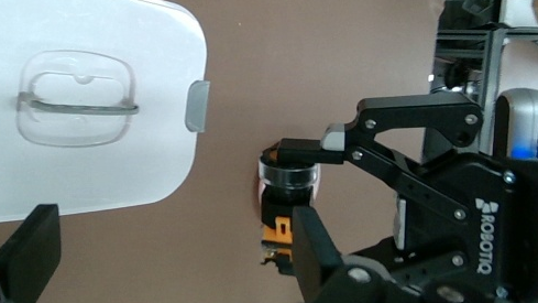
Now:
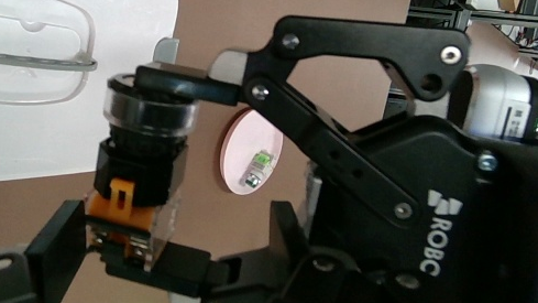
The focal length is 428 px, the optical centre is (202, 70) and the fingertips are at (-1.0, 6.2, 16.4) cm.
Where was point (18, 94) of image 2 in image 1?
[74, 138]
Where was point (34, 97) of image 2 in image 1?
[88, 140]
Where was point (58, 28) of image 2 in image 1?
[104, 79]
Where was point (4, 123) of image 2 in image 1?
[64, 164]
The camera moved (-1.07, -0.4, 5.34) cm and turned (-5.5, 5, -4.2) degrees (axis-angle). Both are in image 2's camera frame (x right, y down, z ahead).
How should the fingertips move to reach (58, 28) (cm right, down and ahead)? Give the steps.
Same point in image 1: (104, 79)
Lens distortion: small
Without the rotation = (104, 79) rotated by (5.5, -5, 4.2) degrees = (64, 29)
Parallax in x = 64 - 58 = 6 px, too small to triangulate
Depth by eye ≈ 37.6 cm
Right of the camera = (x - centre x) * depth / focal length = (58 - 202) * 37.6 / 428 = -12.7 cm
Down from the camera = (y - centre y) * depth / focal length = (28 - 70) * 37.6 / 428 = -3.7 cm
Offset = (right, down, depth) - fingertips = (-12.7, -3.7, 37.6) - (-1.0, 6.2, 16.4) = (-11.7, -9.9, 21.2) cm
Would the fingertips close on that exact spot? no
